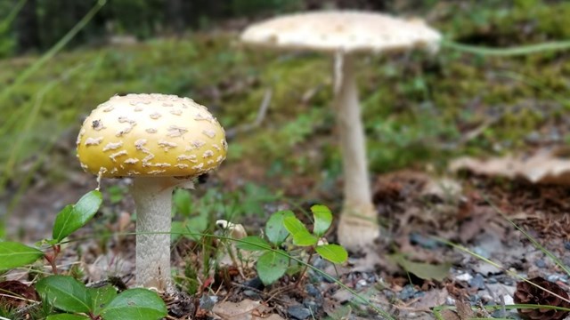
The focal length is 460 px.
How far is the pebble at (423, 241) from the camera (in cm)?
35.2
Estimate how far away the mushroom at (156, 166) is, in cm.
19.7
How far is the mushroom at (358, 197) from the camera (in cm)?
39.7
